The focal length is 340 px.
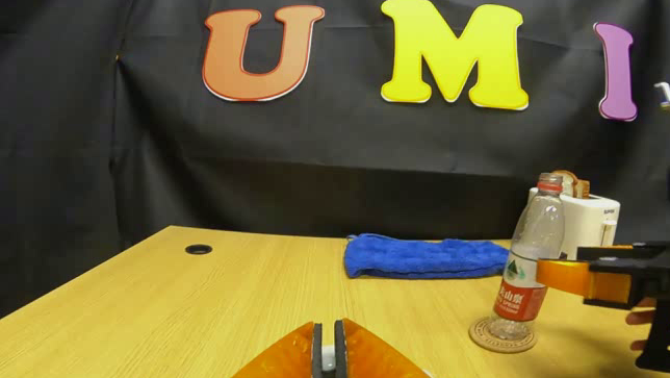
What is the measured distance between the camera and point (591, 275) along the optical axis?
0.22m

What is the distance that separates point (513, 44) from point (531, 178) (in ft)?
1.21

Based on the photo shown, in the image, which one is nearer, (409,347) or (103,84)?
(409,347)

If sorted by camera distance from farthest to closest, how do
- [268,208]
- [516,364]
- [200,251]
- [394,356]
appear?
1. [268,208]
2. [200,251]
3. [516,364]
4. [394,356]

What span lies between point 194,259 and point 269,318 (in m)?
0.24

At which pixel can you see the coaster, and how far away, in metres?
[501,334], 0.321 metres

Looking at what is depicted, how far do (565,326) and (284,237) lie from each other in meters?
0.59

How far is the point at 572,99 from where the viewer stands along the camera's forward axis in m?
0.63

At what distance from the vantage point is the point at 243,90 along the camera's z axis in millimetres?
744

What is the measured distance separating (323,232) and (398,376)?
663 millimetres

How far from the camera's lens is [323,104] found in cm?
72.5

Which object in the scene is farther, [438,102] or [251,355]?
[438,102]

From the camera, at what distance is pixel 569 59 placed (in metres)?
0.62

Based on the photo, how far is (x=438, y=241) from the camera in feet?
2.41

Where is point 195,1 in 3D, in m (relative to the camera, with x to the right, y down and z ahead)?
(-0.395, -0.606, 0.743)

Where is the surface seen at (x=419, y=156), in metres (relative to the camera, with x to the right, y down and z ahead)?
(0.184, -0.079, 0.703)

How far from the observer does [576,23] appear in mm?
609

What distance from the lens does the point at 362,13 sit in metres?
0.71
